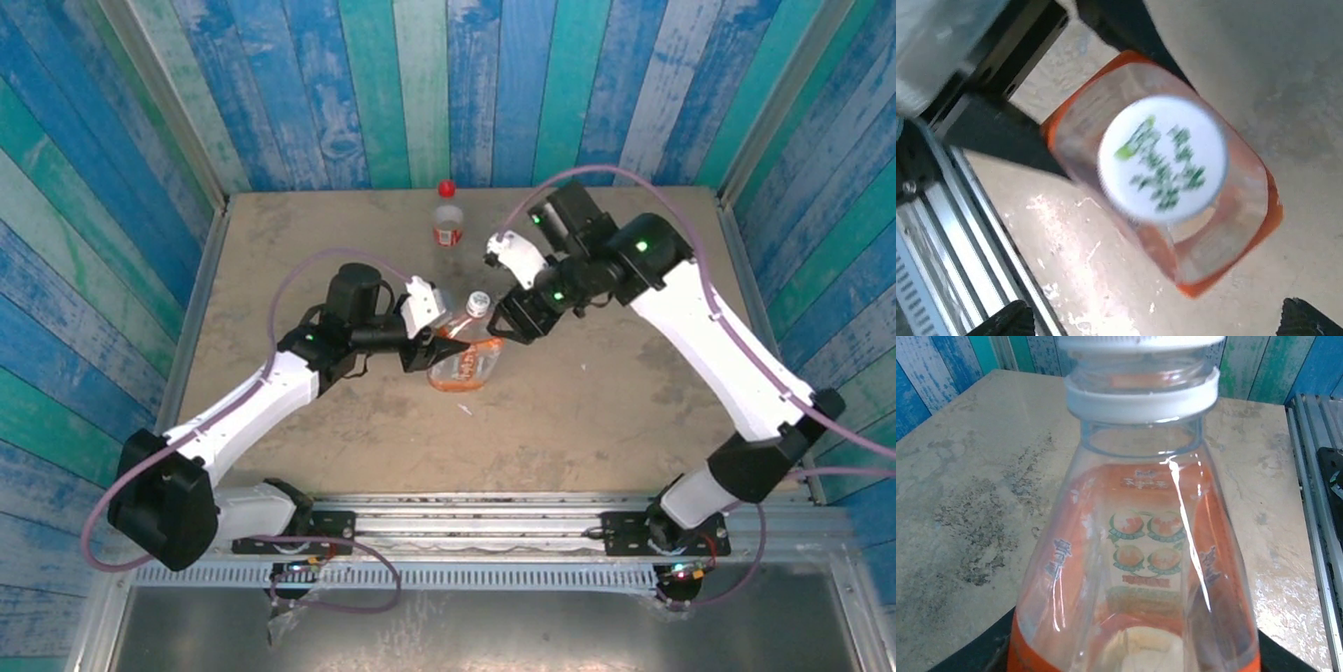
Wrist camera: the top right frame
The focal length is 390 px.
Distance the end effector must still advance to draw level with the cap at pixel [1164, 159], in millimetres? 11 millimetres
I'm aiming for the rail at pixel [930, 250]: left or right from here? Left
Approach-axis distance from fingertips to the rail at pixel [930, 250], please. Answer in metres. 0.28 metres
